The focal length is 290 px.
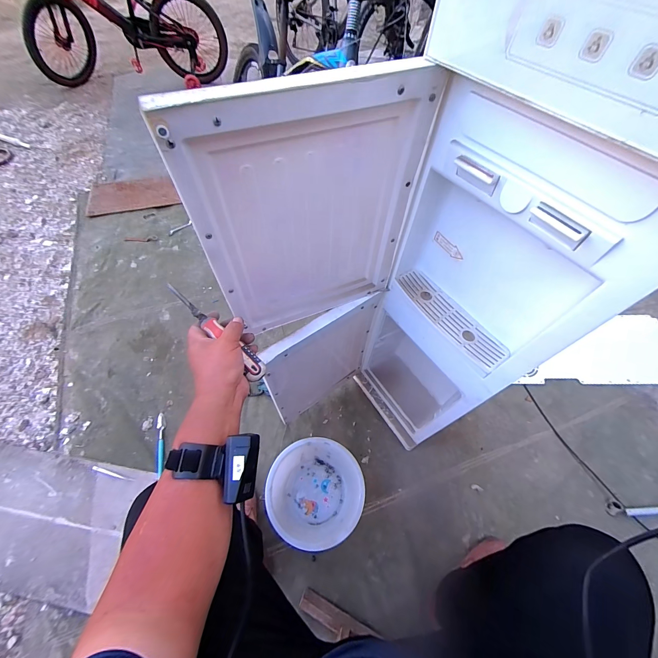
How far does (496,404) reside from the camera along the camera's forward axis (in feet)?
3.122

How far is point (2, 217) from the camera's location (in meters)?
1.313

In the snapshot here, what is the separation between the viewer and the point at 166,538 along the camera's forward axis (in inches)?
11.00

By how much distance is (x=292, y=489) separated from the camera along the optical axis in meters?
0.812

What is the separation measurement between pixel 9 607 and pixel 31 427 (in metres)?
0.467

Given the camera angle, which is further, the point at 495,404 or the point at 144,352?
the point at 144,352

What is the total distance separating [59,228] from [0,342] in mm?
545

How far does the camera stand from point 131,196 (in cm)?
146.1

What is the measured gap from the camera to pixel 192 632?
10.50 inches

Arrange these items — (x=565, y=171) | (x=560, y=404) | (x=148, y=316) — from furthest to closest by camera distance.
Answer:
(x=148, y=316), (x=560, y=404), (x=565, y=171)

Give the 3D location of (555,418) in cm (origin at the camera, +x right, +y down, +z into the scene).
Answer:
(74.0, 29.3, 94.5)

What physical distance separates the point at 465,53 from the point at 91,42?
2.689 meters

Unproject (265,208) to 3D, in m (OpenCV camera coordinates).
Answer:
(-0.081, -0.152, 0.368)

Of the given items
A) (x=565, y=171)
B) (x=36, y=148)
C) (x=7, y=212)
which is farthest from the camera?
(x=36, y=148)

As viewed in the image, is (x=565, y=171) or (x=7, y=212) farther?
(x=7, y=212)

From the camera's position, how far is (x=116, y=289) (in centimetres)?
117.9

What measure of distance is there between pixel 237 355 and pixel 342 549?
64.5cm

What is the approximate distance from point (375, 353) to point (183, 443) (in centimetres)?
61.7

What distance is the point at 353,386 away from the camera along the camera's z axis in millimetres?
995

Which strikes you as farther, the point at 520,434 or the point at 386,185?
the point at 520,434

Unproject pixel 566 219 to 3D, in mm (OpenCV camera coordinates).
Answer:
(227, -104, 276)

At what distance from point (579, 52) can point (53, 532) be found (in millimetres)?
1277

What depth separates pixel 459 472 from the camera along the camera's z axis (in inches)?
33.17
